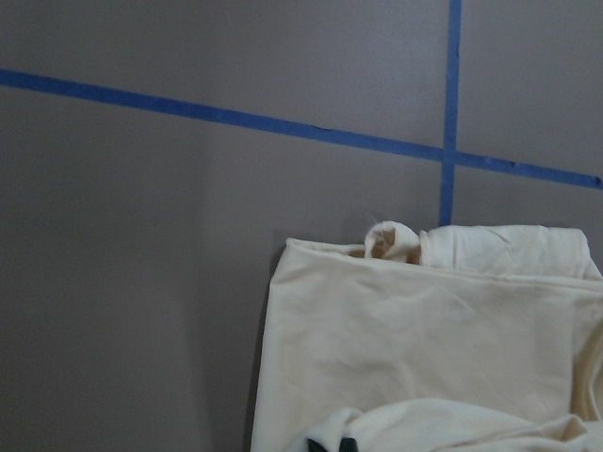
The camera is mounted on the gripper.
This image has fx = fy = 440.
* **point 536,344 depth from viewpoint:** 307 mm
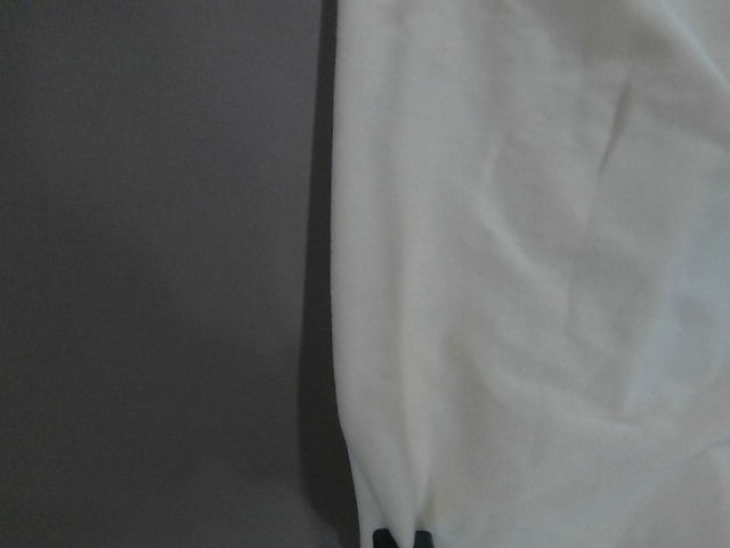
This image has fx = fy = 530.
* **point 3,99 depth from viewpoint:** 133 mm
